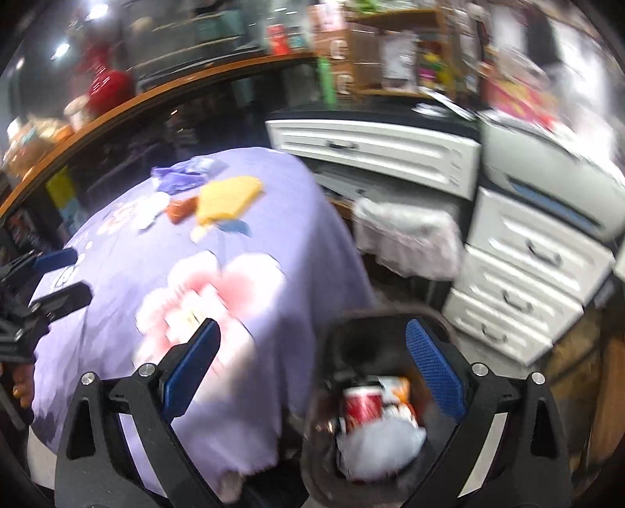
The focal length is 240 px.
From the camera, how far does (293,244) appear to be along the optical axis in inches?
9.37

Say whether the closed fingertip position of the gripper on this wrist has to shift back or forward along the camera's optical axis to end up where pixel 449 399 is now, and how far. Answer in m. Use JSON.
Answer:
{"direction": "back", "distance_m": 0.066}

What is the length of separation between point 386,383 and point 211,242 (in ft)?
1.522

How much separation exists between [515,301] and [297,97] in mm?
1463

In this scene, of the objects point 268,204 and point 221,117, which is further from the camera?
point 221,117

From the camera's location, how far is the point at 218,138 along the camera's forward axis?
1519 mm

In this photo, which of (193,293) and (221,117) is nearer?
(193,293)

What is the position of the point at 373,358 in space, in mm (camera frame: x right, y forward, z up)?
(119, 431, -208)

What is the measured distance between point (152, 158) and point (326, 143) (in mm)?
1602

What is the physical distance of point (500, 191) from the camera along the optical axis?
0.423 meters

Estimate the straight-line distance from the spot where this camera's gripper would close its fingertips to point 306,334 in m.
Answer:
0.102

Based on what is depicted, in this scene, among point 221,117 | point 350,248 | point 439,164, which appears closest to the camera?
point 350,248

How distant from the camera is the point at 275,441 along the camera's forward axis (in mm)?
194

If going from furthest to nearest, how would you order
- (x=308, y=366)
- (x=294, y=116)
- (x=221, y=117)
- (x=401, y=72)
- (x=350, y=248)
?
(x=221, y=117)
(x=294, y=116)
(x=401, y=72)
(x=350, y=248)
(x=308, y=366)

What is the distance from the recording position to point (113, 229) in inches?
15.34

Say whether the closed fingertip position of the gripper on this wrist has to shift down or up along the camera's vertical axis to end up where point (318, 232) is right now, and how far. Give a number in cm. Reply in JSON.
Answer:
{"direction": "up", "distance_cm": 5.9}

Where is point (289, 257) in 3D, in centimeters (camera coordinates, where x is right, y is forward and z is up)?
(-2.2, 22.4, -0.5)

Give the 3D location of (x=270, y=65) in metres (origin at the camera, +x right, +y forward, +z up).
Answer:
(-0.190, 0.821, 0.834)

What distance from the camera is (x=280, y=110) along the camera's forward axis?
846 mm

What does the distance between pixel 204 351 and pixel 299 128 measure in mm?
841

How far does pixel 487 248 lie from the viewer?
51.7 centimetres

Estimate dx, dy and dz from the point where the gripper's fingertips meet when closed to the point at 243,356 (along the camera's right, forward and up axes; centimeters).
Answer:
(-5.2, 3.0, -3.9)

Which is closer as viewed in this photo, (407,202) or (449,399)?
(449,399)

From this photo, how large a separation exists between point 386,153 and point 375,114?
4.50 inches

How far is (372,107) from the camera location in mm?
609

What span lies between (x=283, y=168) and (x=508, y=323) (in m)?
0.780

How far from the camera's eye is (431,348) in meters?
0.085
